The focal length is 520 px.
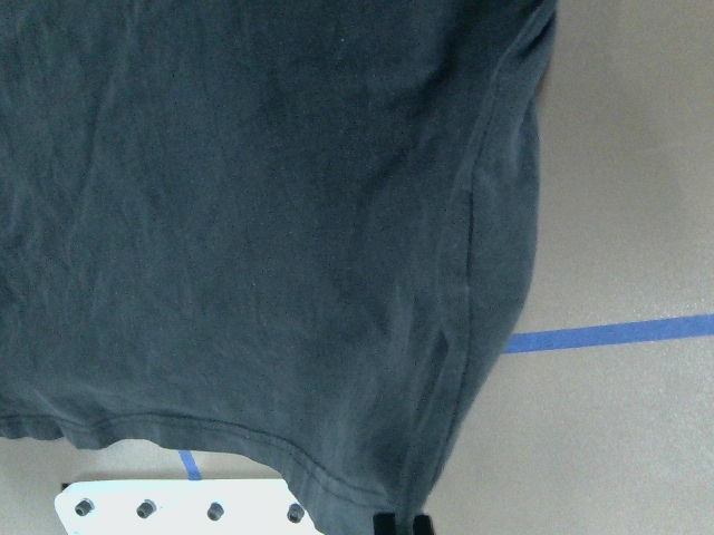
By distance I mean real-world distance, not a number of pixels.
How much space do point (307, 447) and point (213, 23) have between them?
230 millimetres

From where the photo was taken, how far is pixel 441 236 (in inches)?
9.36

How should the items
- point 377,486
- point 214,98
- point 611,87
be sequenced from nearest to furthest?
point 611,87
point 377,486
point 214,98

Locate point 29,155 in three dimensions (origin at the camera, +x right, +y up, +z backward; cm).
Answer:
(-19.3, 6.5, -30.2)

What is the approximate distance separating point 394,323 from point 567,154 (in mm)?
113

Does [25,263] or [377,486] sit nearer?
[377,486]

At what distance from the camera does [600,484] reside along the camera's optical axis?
0.27 meters

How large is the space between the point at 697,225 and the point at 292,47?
191mm

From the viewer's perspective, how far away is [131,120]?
27.3 centimetres

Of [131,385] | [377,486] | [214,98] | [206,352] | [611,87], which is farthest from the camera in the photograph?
[131,385]

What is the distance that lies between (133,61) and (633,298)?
0.875 ft

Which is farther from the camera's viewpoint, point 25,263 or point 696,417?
point 25,263

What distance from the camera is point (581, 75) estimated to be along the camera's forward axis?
207mm

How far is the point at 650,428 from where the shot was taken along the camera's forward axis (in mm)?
248

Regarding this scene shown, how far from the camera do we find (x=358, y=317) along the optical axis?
27.1cm

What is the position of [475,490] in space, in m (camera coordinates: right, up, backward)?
(0.066, -0.127, -0.290)

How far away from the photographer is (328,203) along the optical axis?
0.26 m

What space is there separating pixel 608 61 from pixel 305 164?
0.453ft

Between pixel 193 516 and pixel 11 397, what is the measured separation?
0.16 m

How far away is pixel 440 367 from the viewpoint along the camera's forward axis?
0.22 m

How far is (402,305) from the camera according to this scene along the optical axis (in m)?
0.26

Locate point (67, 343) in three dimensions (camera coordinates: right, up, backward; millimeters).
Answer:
(-188, -50, -333)
